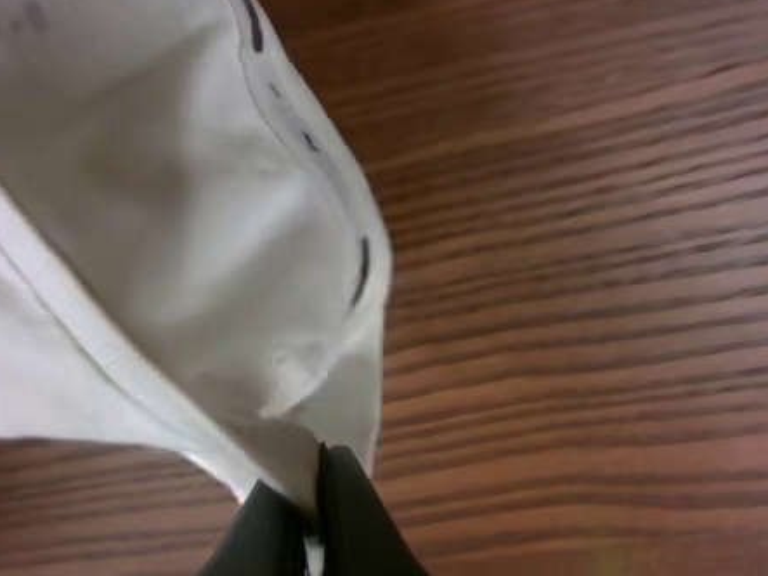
the white fabric located at x=103, y=212 left-right relation to gripper: Left
